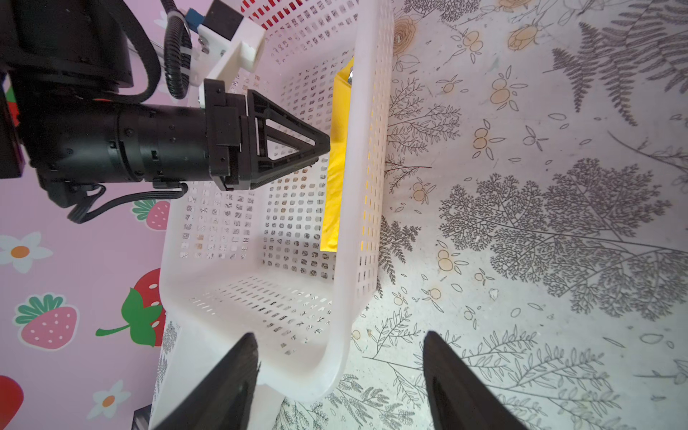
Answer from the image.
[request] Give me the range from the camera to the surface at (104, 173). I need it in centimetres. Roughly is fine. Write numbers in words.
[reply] seventeen centimetres
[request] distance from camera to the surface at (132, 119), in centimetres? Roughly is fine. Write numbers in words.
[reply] seventeen centimetres
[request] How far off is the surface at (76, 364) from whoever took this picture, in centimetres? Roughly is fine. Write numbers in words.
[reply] forty-five centimetres
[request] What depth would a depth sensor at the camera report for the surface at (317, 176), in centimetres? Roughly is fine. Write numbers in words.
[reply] thirty centimetres
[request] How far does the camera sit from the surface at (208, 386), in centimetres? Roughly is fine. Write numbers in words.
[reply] seven centimetres
